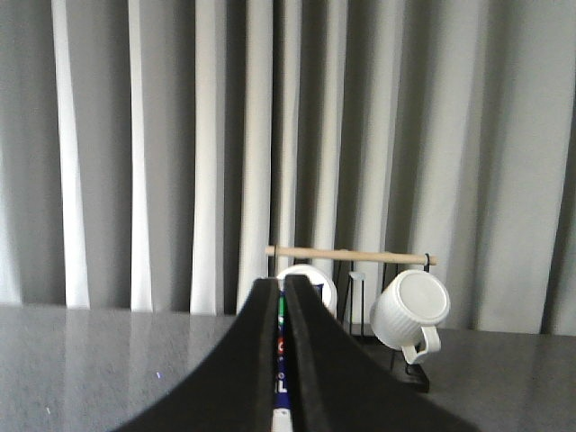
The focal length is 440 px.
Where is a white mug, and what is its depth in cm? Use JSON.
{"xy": [407, 312], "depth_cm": 55.6}
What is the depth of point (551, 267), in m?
0.83
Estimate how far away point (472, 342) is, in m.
0.78
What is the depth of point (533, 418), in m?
0.57
